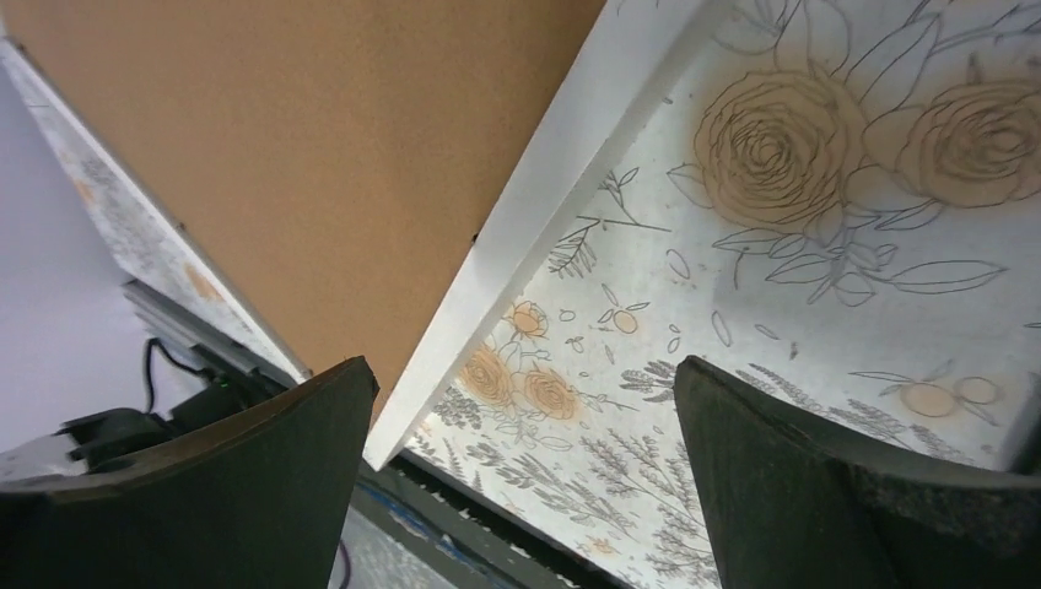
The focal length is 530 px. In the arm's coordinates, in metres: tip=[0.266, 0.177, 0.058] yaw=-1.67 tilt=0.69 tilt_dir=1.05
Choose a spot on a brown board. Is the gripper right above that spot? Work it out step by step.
Brown board: at (319, 123)
Where the gripper would land: (616, 281)
Gap right in the image ≈ -0.127 m
Gap up in the image ≈ 0.038 m
Image right, in the arm's axes = (cos(yaw), sin(yaw)) = (cos(-1.67), sin(-1.67)) = (-0.099, -0.995)
Image up, in the arm's axes = (-sin(yaw), cos(yaw)) = (0.995, -0.099)
Move = gap right × image right + gap up × image up = -0.127 × (-0.099, -0.995) + 0.038 × (0.995, -0.099) = (0.050, 0.123) m
New position = tip + move = (0.266, 0.177) + (0.050, 0.123) = (0.316, 0.300) m
Length of the move = √(0.050² + 0.123²) = 0.133 m
Lined up (within 0.02 m)? 0.133 ≥ 0.02, so no
